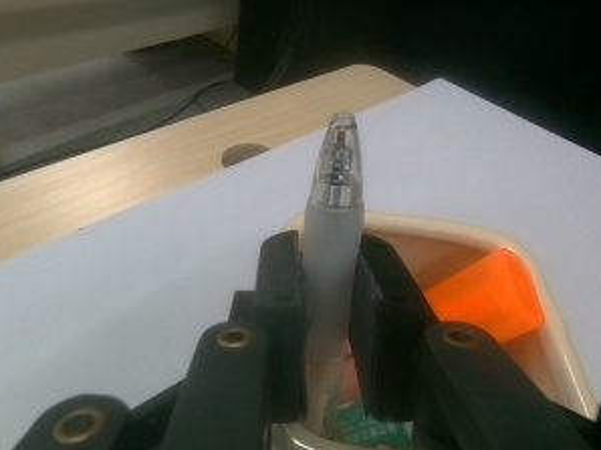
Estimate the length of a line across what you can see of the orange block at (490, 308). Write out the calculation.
Real size ≈ 2.3 cm
Edge pixels: (467, 266), (508, 338)
Apparent size = √((508 − 467)² + (338 − 266)²) = 83 px
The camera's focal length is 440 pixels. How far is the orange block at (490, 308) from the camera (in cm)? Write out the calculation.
Distance from the camera = focal length × real size / apparent size = 440 × 2.3 / 83 = 12.2 cm
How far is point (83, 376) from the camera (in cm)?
20.5
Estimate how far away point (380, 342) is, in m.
0.078
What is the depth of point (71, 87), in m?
1.658
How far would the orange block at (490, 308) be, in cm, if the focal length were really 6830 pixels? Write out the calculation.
Distance from the camera = focal length × real size / apparent size = 6830 × 2.3 / 83 = 189.3 cm
